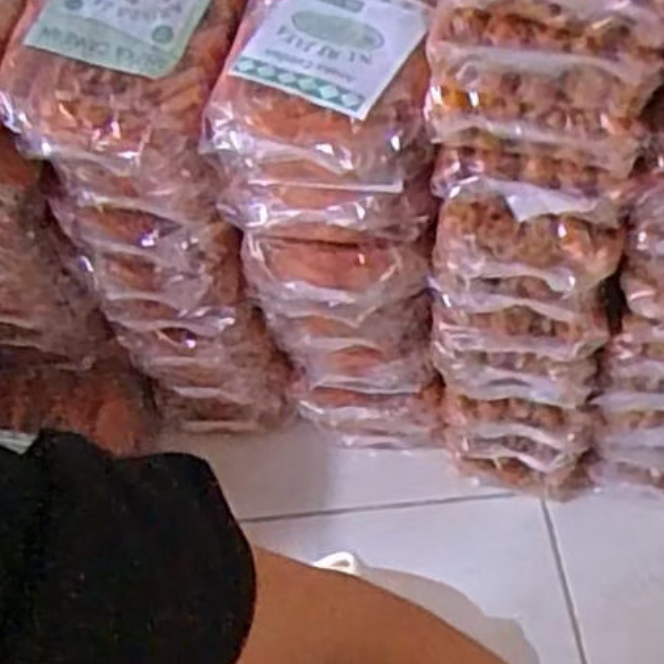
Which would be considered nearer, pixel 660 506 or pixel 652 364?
pixel 652 364

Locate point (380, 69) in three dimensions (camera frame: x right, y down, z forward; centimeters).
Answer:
(2.8, -15.3, 57.9)

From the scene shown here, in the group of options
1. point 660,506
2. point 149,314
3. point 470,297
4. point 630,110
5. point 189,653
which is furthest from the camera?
point 660,506

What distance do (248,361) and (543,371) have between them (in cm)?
24.6

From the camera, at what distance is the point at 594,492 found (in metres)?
0.836

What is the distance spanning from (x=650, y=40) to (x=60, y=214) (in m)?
0.408

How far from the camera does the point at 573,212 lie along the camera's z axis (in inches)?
22.61

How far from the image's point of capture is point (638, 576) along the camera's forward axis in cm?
82.1

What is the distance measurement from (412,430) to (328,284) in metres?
0.228

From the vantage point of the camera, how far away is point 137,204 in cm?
65.8

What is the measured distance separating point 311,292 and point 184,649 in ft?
1.360

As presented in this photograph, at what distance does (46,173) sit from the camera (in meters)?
0.662

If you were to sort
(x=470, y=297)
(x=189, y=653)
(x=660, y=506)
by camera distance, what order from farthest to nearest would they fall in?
1. (x=660, y=506)
2. (x=470, y=297)
3. (x=189, y=653)

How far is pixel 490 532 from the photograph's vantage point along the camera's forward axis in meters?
0.836

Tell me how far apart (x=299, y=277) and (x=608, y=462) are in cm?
32.7

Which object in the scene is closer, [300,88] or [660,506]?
[300,88]

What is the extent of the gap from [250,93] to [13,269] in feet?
0.894

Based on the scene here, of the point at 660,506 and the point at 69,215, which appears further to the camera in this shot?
the point at 660,506

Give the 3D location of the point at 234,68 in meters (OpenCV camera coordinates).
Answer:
(-0.059, -0.160, 0.596)

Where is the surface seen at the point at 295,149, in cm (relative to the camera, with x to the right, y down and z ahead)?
(-2.2, -10.7, 57.6)

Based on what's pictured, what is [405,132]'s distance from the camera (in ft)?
1.883

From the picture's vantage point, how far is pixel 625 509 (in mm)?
837

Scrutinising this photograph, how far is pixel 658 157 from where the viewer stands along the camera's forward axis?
540 mm
